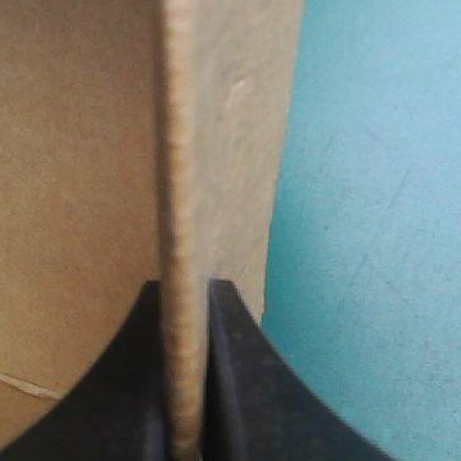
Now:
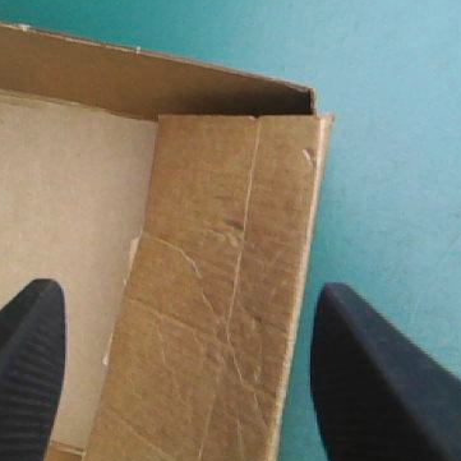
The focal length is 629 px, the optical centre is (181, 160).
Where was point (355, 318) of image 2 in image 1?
on the gripper
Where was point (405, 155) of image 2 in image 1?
out of view
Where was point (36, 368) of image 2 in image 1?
on the gripper
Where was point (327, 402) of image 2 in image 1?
on the gripper
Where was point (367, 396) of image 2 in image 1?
on the gripper
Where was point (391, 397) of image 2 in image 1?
on the gripper
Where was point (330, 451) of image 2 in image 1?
on the gripper
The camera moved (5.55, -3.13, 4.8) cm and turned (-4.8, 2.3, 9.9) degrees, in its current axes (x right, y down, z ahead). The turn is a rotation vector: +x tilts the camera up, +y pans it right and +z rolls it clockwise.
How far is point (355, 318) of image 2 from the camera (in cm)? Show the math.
In image 1: it moves with the camera, so can't triangulate
Depth by eye: about 10.2 cm
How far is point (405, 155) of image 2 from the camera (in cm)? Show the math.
In image 1: out of view, so can't triangulate
Depth by eye: about 31.1 cm
